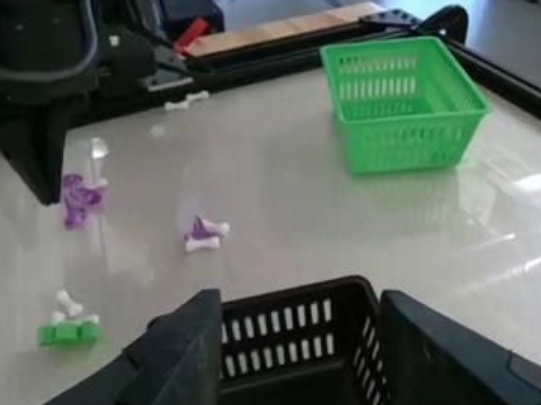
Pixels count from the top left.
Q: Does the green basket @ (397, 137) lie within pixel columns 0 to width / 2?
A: no
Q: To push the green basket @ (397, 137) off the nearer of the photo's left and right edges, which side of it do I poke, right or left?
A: left
